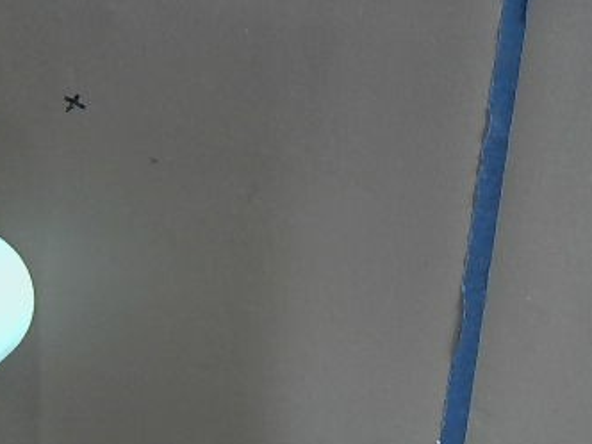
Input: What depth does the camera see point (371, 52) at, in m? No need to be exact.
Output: 0.32 m.
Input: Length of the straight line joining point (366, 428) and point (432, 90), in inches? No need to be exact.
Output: 5 in.
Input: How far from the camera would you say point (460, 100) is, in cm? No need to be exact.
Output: 32 cm.
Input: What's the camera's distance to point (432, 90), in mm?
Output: 319 mm.
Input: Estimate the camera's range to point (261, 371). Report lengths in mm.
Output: 331 mm.
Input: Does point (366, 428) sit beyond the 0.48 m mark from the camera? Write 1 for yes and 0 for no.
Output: 0
